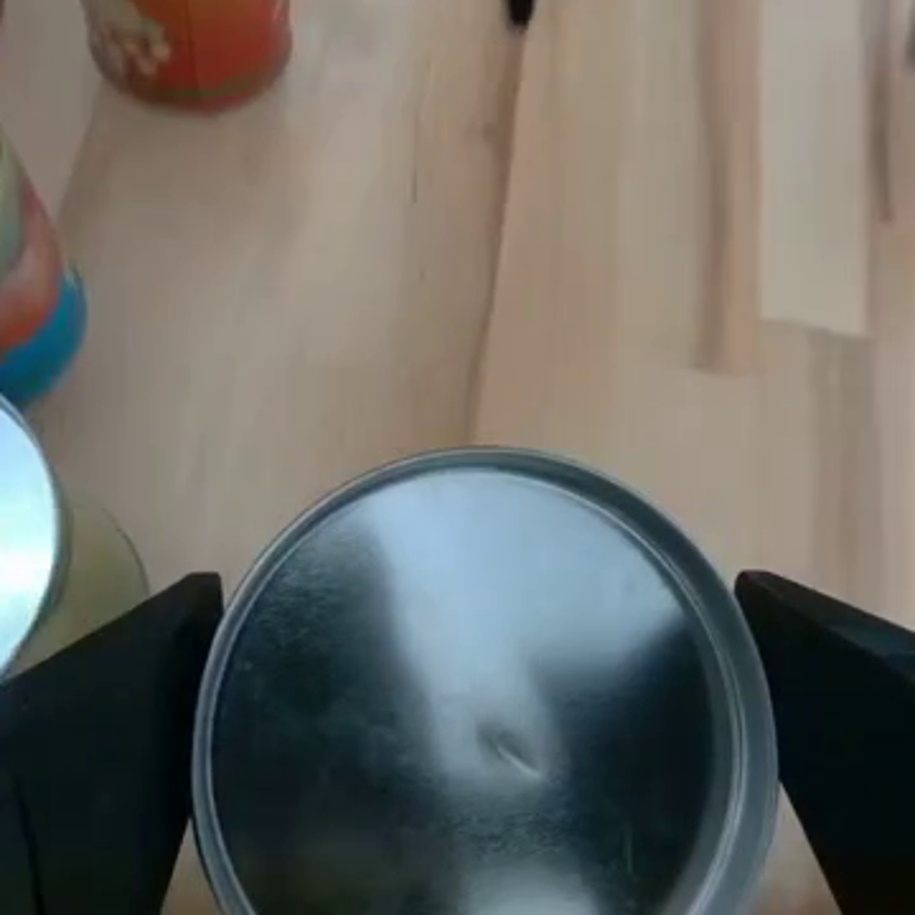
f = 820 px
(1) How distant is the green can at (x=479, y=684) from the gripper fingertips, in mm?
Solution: 19
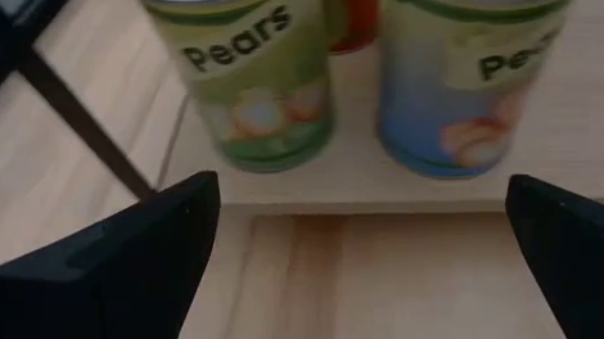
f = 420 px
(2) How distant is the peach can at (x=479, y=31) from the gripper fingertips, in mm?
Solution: 58
